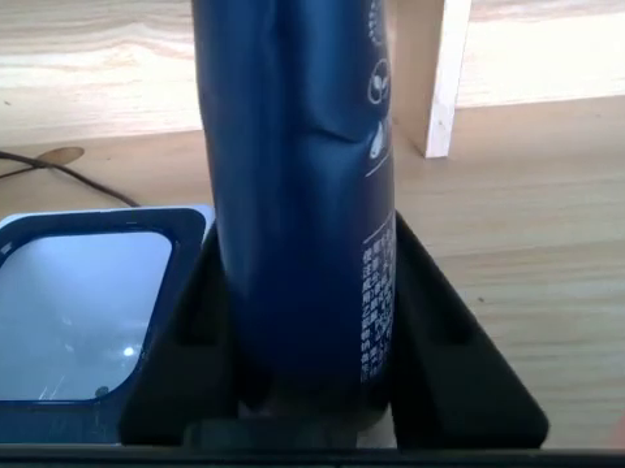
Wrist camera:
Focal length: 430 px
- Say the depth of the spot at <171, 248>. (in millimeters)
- 152 mm
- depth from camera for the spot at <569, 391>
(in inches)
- 7.1 in
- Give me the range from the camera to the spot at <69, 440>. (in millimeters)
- 100 mm
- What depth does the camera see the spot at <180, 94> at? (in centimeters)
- 40.6 cm
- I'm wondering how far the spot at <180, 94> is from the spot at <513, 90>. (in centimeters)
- 33.2 cm
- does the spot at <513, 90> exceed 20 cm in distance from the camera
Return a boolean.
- True
